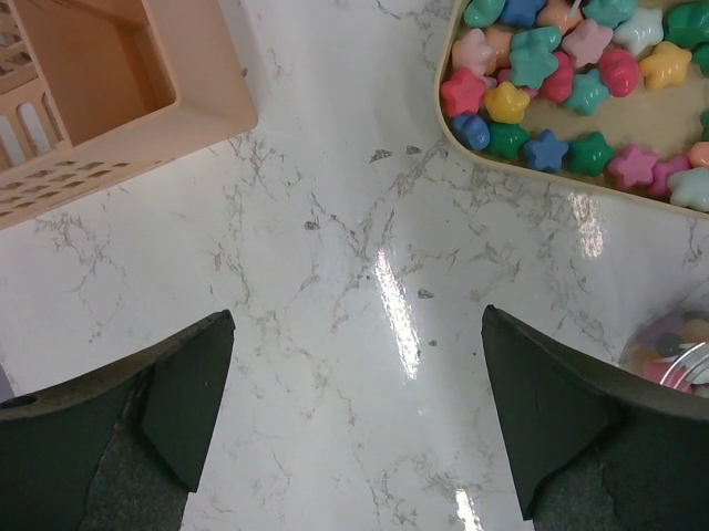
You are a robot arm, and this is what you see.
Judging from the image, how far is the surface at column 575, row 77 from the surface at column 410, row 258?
Roughly 0.134 m

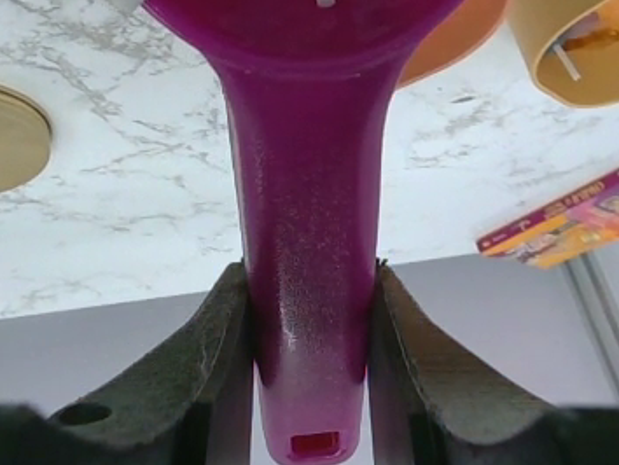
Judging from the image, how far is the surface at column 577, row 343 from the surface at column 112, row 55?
Roughly 0.626 m

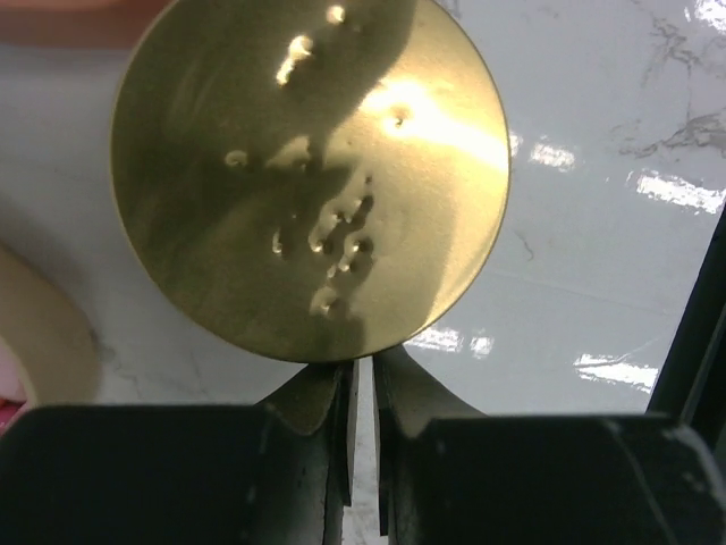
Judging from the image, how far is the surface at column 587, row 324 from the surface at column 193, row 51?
Roughly 0.169 m

